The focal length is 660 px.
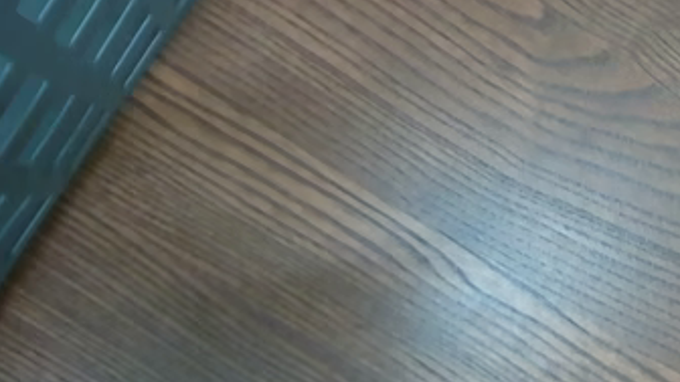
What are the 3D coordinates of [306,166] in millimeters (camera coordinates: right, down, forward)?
(-14, -11, 307)

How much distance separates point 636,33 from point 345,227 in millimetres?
172

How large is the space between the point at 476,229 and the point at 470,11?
0.104 meters

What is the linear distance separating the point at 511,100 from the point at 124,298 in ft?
0.642

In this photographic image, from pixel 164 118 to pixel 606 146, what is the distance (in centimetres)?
20.4

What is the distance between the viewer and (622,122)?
0.307m

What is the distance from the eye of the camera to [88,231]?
12.06 inches

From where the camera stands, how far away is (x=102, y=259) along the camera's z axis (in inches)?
12.02

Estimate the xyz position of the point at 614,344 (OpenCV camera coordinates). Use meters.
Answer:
(0.133, 0.075, 0.299)

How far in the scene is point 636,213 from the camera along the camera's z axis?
303 mm

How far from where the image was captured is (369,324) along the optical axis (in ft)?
0.988

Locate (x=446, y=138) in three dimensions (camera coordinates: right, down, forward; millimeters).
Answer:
(50, -25, 307)

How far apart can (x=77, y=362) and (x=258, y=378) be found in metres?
0.076

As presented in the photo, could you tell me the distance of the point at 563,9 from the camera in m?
0.311

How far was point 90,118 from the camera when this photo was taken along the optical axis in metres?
0.244

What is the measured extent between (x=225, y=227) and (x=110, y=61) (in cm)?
9.7

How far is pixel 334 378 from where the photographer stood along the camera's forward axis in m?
0.300

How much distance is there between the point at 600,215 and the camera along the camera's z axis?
30.4 cm
